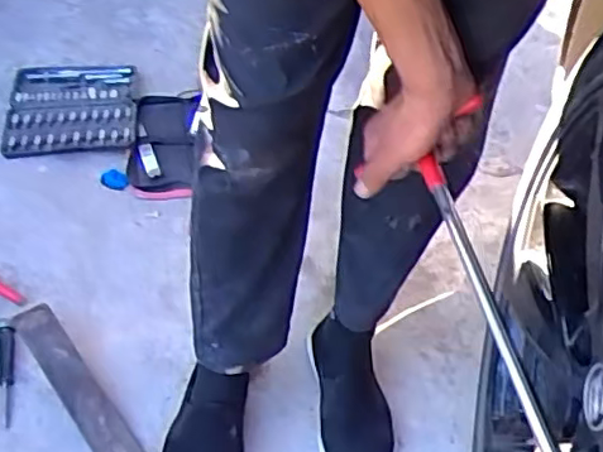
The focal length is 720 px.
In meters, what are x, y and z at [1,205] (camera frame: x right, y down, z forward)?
(-0.500, -0.035, 1.204)

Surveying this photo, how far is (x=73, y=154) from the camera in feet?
4.16

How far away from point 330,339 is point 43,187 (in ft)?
2.01

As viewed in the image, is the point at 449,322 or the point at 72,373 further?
the point at 449,322

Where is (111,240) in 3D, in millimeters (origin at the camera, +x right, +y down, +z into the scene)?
(-300, 23, 1141)

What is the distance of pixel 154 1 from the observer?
1690 millimetres

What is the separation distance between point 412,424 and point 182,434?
11.63 inches

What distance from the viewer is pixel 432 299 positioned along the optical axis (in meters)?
1.09

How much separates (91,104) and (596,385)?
3.422 feet

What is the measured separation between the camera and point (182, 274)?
3.559 feet

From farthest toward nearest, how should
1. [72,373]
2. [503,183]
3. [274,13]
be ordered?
1. [503,183]
2. [72,373]
3. [274,13]

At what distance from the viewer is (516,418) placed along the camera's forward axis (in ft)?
2.67

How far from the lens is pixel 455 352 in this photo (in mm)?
1019

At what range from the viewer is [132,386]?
0.94m

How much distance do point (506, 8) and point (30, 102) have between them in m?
1.02

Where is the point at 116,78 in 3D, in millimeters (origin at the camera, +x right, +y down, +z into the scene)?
(-364, -290, 1421)

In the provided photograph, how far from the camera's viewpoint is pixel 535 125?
1391 millimetres

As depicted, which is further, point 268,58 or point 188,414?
point 188,414

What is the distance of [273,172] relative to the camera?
2.232ft

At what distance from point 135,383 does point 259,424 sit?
0.17 metres

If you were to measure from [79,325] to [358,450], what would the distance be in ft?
1.39

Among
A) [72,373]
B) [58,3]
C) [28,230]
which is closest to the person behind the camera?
[72,373]
